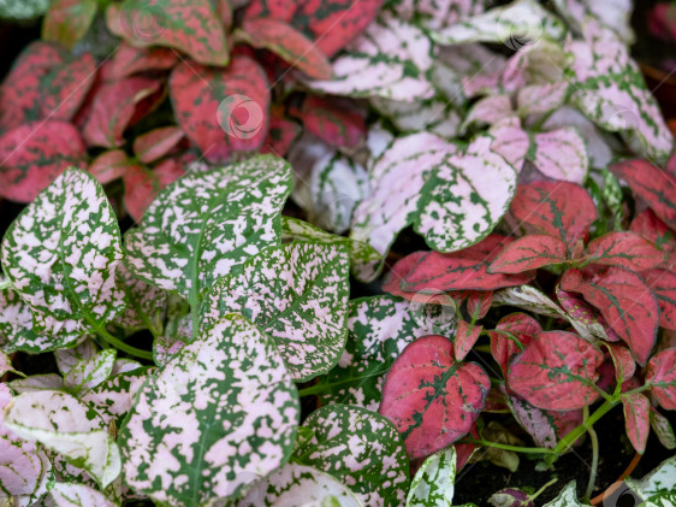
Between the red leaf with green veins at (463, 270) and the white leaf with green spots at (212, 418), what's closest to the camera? The white leaf with green spots.
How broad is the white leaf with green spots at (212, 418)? 5.3 centimetres.
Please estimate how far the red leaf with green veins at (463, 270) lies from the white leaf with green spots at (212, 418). 11.0 centimetres.
